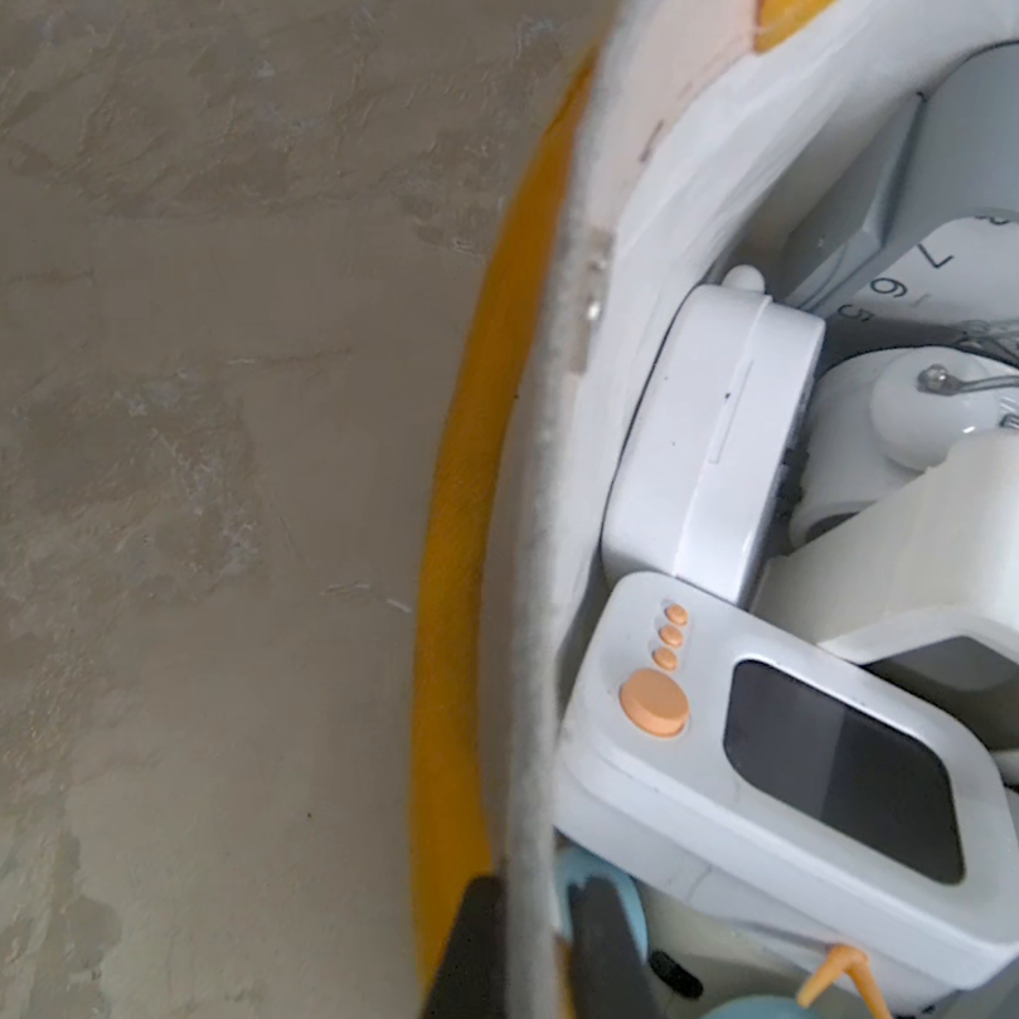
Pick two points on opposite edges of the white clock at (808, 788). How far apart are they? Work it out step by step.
Real span ≈ 5.8 cm
Edges: (739, 927), (866, 674)
Span in pixels = √((866 − 739)² + (927 − 674)²) = 283 px
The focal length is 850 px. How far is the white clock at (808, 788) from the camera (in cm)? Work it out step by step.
Distance from the camera = focal length × real span ÷ span in pixels = 850 × 5.8 ÷ 283 = 17.4 cm
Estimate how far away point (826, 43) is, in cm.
13.5
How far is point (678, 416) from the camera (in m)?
0.195
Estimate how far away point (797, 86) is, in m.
0.142
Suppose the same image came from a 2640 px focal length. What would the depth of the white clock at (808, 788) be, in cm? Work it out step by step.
Distance from the camera = focal length × real span ÷ span in pixels = 2640 × 5.8 ÷ 283 = 54.1 cm
